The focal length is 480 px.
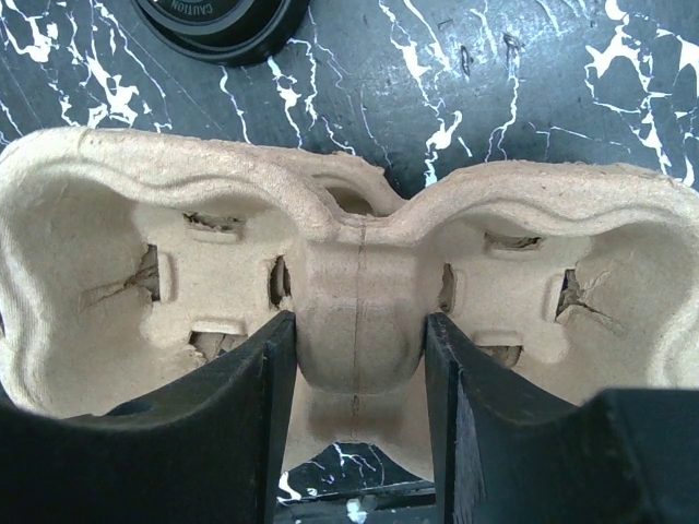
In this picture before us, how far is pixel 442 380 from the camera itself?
10.6 cm

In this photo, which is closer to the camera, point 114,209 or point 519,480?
point 519,480

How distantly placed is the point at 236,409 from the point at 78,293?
0.096 m

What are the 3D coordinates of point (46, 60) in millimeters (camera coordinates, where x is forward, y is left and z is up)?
(274, 167, 112)

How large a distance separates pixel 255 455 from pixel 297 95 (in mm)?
195

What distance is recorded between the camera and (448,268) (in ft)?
0.532

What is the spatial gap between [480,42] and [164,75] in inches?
6.50

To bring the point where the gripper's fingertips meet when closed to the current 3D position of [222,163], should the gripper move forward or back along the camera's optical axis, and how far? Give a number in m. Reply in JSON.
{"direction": "back", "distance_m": 0.029}

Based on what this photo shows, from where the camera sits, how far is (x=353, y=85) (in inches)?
9.35

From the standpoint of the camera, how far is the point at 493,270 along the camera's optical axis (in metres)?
0.162

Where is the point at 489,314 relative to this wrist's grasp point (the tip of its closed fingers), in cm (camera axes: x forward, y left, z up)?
(1.7, -4.7, 0.0)

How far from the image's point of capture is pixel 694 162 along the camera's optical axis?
0.685 feet

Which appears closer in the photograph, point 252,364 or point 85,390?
point 252,364

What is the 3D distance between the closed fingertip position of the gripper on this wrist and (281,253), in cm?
4.2

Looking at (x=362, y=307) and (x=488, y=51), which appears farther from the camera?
(x=488, y=51)

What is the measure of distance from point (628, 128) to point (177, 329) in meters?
0.215

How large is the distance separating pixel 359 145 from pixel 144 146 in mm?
140

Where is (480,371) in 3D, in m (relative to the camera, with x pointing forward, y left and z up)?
(0.093, -0.026, -0.022)

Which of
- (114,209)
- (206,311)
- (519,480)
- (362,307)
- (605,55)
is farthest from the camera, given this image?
(605,55)

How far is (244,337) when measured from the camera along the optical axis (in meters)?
0.180

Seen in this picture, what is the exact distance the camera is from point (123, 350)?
171mm

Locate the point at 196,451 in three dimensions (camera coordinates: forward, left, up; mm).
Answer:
(66, 21, -26)

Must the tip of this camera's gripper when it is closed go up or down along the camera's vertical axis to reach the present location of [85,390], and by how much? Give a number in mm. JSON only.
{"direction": "down", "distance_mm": 23}

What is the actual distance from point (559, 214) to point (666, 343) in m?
0.054

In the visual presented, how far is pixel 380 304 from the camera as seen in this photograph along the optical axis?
0.428 feet

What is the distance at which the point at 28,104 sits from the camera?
0.936ft

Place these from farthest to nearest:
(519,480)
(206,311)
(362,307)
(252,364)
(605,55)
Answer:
(605,55) → (206,311) → (362,307) → (252,364) → (519,480)
